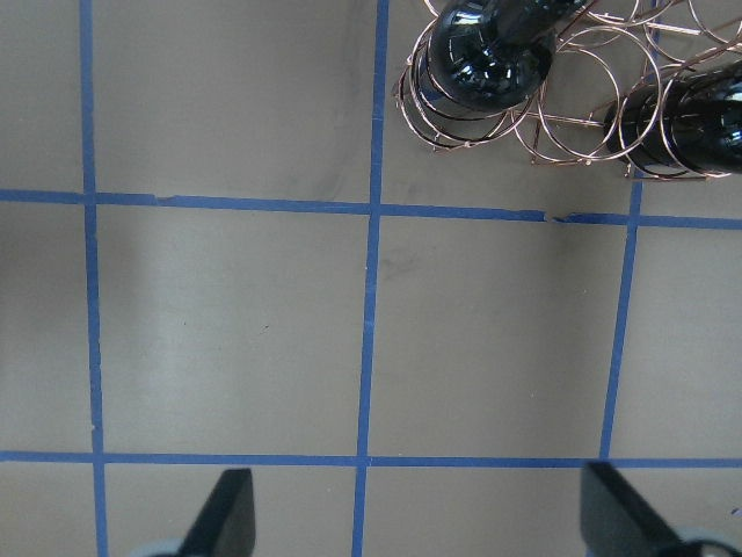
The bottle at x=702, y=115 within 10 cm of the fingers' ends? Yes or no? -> No.
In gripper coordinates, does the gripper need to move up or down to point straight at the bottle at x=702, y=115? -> Up.
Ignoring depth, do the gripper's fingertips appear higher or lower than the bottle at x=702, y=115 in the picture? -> Lower.
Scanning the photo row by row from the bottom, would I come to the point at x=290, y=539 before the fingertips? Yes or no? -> Yes.
